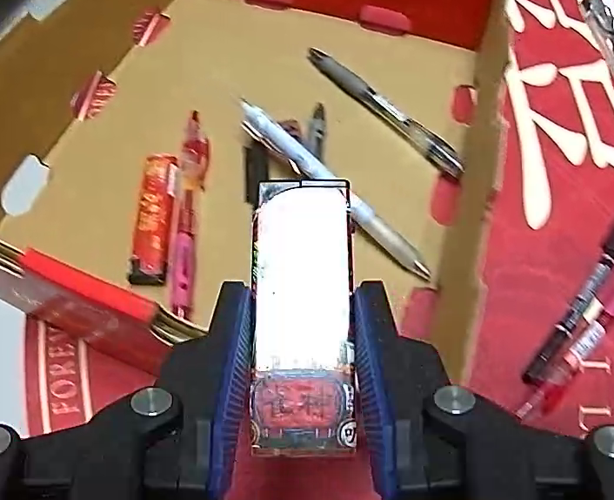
farther-by point (452, 179) vs point (227, 316) - 8 inches
measured depth of point (67, 372) - 9 inches
line length point (452, 179) to point (227, 316) - 9 inches
estimated 3D distance, point (67, 372) to point (517, 352) - 9 inches
point (429, 284) camera distance - 11 inches
point (517, 352) depth value - 10 inches
farther from camera (point (381, 212) vs point (346, 381)) - Point (381, 212)
